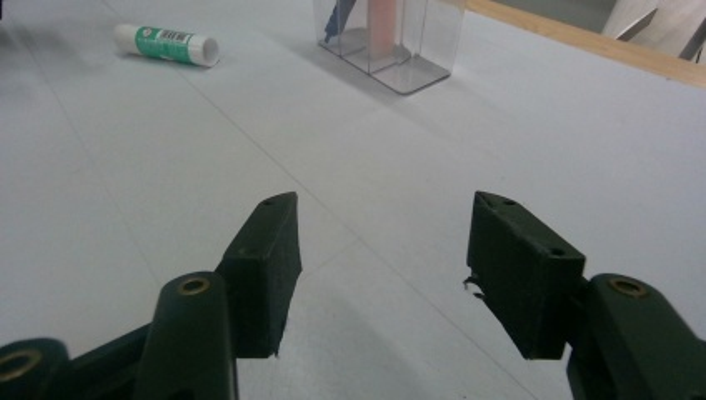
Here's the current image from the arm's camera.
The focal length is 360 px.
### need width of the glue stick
0.9 in

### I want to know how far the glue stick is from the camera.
12.3 in

